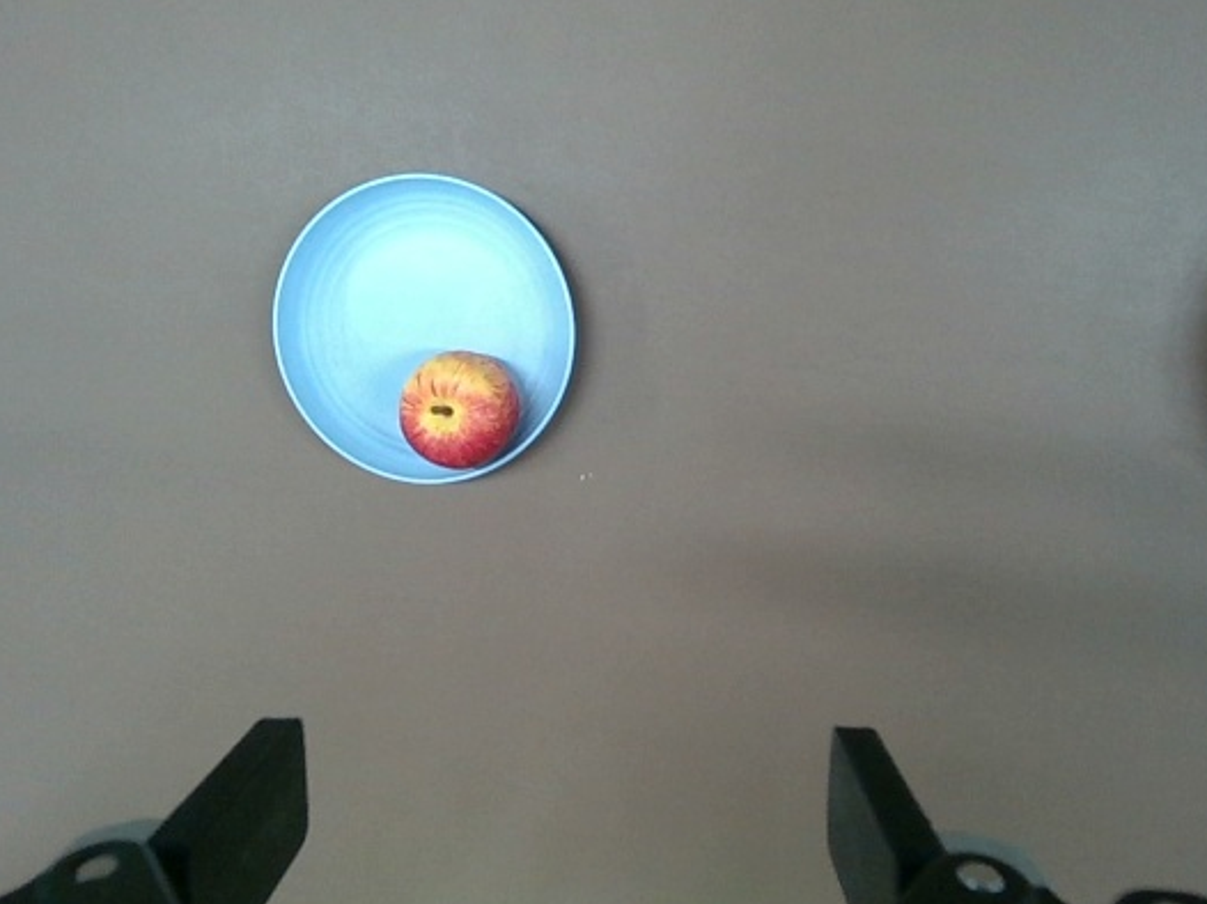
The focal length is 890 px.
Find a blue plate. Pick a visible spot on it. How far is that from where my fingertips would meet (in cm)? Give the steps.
Where the fingertips would meet: pixel (568, 779), depth ~ 16.4 cm
Blue plate: pixel (416, 267), depth ~ 58.5 cm
Ahead = object depth - fingertip depth = 58.5 - 16.4 = 42.1 cm
Right of the fingertips ~ -12.7 cm
Down from the fingertips ~ -17.8 cm
Total distance = sqrt(ahead**2 + right**2 + down**2) = sqrt(42.1**2 + (-12.7)**2 + (-17.8)**2) = 47.4 cm
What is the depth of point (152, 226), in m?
0.600
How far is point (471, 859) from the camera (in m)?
0.668
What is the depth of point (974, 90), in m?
0.549
